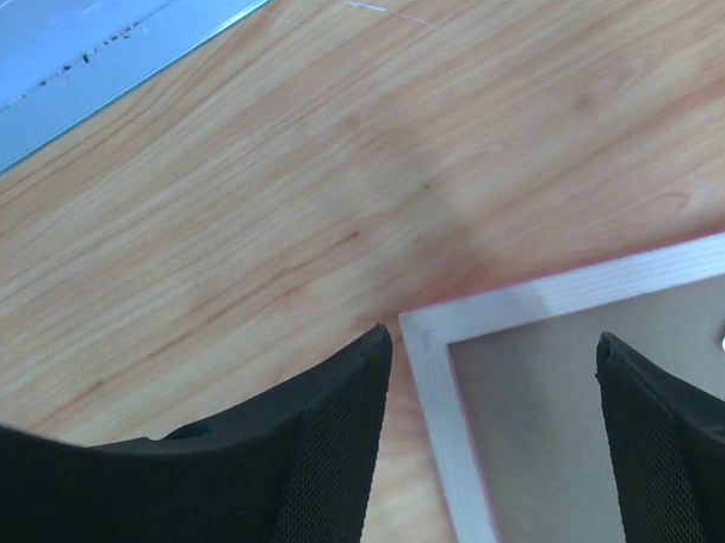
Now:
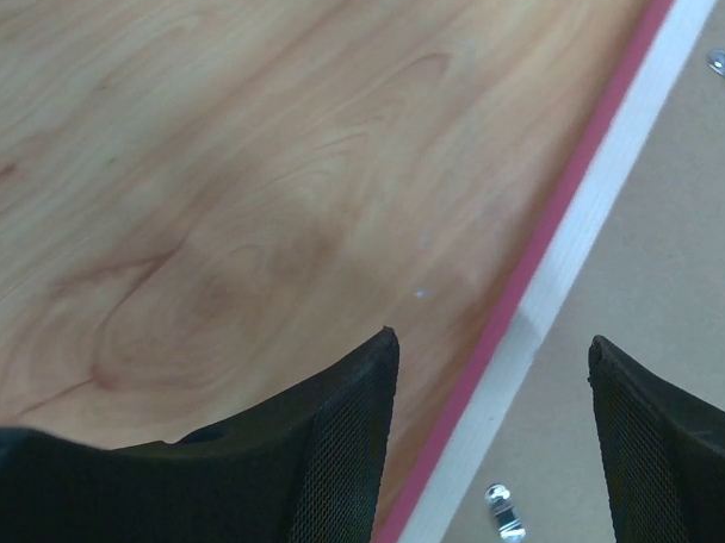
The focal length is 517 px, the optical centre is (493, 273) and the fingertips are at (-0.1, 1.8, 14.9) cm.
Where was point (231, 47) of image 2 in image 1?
[519, 169]
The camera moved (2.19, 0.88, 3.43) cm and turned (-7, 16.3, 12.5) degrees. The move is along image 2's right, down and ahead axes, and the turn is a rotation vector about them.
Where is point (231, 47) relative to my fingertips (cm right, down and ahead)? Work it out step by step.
In image 1: (519, 169)
Lens distortion: small
Without the rotation = (519, 169) rotated by (7, -16.3, -12.5) degrees = (337, 110)
Parallax in x = 337 − 231 = 106 px
Pixels from centre = 337 − 493 = -156 px
Depth = (focal length × move right − pixels from centre × move ahead) / parallax = (517 × 2.19 − (-156) × 3.43) / 106 = (1132.23 − (-535.08)) / 106 = 1667.31 / 106 = 15.7 cm
Right of the camera = (x − centre x) × depth / focal length = (231 − 493) × 15.7 / 517 = -8.0 cm
Down from the camera = (y − centre y) × depth / focal length = (47 − 273) × 15.7 / 517 = -6.9 cm
Offset = (right, down, depth) − fingertips = (-8.0, -6.9, 15.7) − (-0.1, 1.8, 14.9) = (-7.9, -8.7, 0.8) cm
Between the fingers? no
